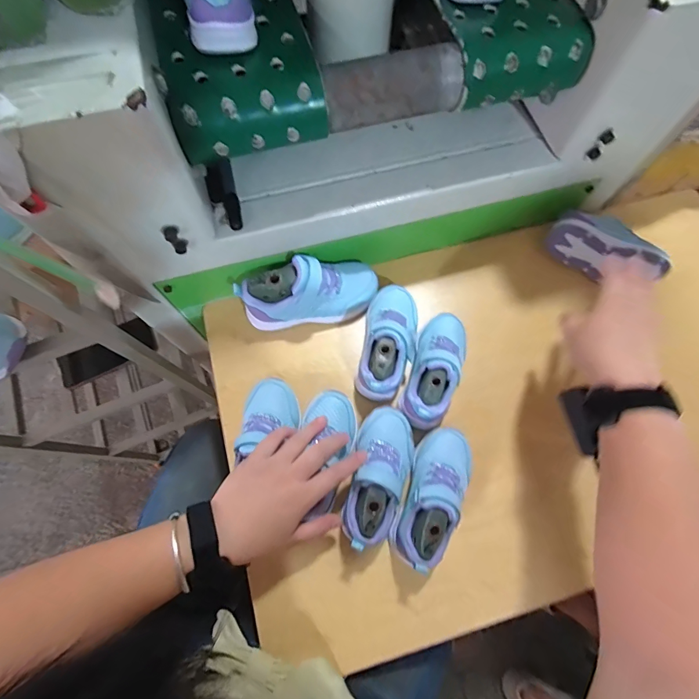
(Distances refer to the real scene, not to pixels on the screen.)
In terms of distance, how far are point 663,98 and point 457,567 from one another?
0.574m

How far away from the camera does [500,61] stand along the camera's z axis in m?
0.373

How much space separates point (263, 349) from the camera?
522 mm

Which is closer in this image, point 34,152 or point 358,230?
point 34,152

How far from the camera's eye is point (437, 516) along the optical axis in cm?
39.1

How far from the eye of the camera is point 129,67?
28.3cm

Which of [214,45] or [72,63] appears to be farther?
[214,45]

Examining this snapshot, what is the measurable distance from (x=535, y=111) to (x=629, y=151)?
13.7 cm

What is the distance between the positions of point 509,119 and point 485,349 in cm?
29.9

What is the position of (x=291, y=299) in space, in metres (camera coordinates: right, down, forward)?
(-0.073, -0.064, 0.476)

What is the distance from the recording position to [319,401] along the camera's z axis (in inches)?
18.45

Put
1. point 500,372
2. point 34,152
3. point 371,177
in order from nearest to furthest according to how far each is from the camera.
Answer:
point 34,152
point 371,177
point 500,372

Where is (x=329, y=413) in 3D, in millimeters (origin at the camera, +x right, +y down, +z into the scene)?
(-24, 77, 459)

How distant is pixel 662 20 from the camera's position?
32.6cm

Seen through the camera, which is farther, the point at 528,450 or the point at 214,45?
the point at 528,450

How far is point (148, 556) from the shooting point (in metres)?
0.328

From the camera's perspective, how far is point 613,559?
0.296 m

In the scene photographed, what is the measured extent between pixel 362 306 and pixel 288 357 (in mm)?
125

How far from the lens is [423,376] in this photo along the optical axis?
453mm

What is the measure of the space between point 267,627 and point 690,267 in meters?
0.743

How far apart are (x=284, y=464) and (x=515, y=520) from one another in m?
0.295

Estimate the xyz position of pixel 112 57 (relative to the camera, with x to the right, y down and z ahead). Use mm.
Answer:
(-178, -220, 285)

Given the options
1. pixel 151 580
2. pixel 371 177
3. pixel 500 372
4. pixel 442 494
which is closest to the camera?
pixel 151 580
